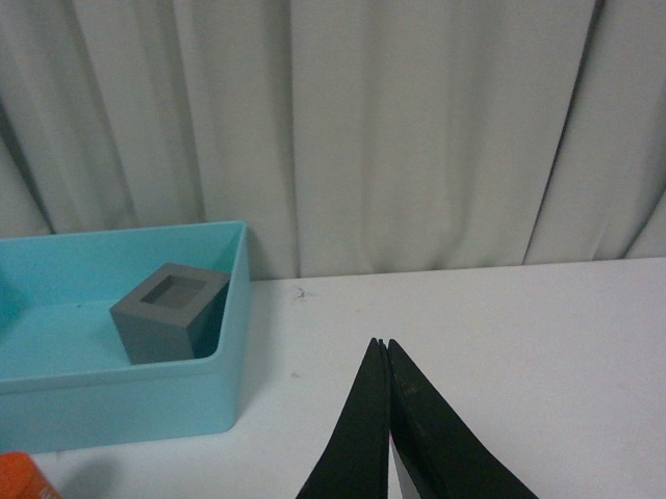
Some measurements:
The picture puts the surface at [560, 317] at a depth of 19.6 in.
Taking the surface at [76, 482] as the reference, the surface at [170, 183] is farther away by 5.7 in.
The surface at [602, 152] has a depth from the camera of 19.0 in.
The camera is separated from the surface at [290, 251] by 22.1 in.
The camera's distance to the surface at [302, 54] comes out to 16.0 in.
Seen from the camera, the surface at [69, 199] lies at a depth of 19.8 in.
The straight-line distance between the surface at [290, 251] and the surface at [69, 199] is 11.0 in.
